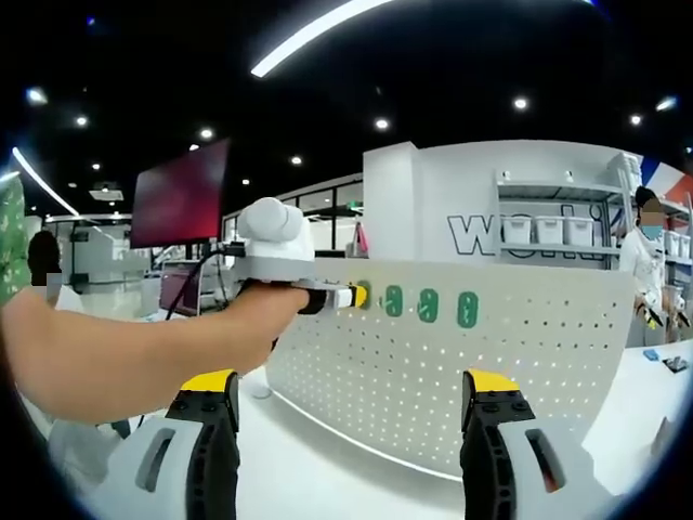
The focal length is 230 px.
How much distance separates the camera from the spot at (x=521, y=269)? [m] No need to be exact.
0.21 m

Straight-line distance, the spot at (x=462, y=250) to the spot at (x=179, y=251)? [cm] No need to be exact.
502 cm

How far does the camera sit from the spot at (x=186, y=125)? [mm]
2226 mm

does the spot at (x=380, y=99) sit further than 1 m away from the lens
yes

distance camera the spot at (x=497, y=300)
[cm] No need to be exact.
23 cm

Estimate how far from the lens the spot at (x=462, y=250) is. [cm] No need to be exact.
242 cm

